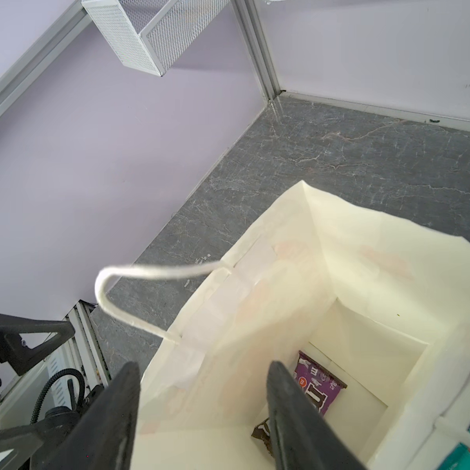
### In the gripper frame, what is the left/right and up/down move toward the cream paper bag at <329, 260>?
right by 132 millimetres, then down by 61 millimetres

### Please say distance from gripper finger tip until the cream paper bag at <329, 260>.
217 millimetres

